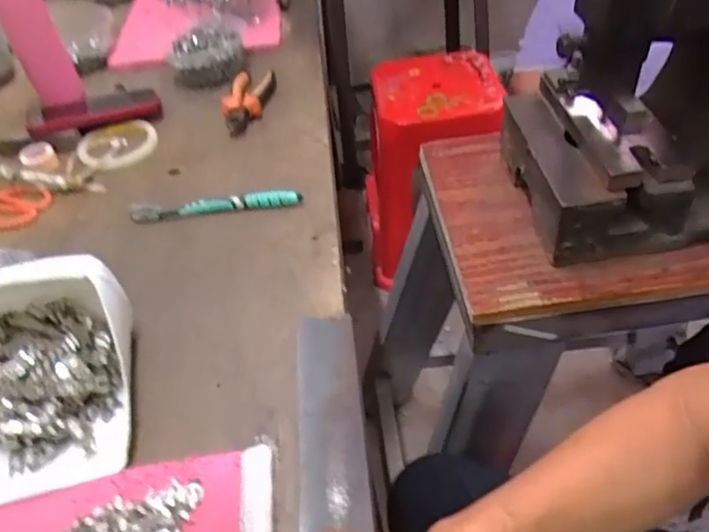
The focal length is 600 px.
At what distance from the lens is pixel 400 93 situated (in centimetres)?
134.8

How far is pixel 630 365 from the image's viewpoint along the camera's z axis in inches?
47.51

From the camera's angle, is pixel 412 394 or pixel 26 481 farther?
pixel 412 394

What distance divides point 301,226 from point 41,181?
32.6 cm

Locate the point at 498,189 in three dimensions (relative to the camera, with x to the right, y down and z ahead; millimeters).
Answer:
(170, -90, 695)

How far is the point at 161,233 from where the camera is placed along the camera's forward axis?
64.1cm

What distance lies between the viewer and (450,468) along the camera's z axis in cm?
68.0

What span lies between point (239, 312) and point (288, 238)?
99mm

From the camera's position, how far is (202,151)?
772 millimetres

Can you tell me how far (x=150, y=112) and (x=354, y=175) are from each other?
96.4 centimetres

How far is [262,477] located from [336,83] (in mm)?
1636

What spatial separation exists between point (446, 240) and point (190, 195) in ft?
0.984

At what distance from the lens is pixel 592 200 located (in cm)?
54.4

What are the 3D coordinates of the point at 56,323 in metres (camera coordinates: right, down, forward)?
(-0.250, 0.048, 0.510)

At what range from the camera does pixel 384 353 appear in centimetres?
108.3

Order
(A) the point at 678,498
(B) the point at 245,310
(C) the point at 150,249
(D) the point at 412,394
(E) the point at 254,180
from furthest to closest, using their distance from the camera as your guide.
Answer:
1. (D) the point at 412,394
2. (E) the point at 254,180
3. (C) the point at 150,249
4. (B) the point at 245,310
5. (A) the point at 678,498

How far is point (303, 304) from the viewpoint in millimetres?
558

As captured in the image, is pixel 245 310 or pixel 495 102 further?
pixel 495 102

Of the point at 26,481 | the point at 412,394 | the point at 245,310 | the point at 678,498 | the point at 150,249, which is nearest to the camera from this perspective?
the point at 678,498

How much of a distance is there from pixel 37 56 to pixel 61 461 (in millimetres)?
608

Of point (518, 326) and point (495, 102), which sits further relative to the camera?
point (495, 102)

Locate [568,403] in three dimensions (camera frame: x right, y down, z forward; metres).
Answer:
(0.438, 0.283, 1.205)

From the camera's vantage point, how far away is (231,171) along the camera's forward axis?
0.731 meters
